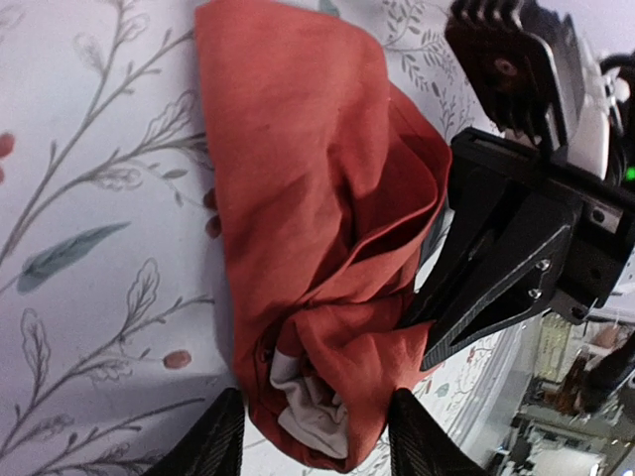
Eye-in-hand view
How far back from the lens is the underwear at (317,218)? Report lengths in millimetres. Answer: About 93 millimetres
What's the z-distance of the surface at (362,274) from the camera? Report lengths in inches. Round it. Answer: About 4 inches
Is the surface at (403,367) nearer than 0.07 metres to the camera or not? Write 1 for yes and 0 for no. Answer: 0
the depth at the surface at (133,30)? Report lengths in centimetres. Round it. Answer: About 6 centimetres
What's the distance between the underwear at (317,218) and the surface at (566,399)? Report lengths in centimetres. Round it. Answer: About 478 centimetres
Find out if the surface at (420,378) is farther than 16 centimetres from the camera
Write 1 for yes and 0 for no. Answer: 0
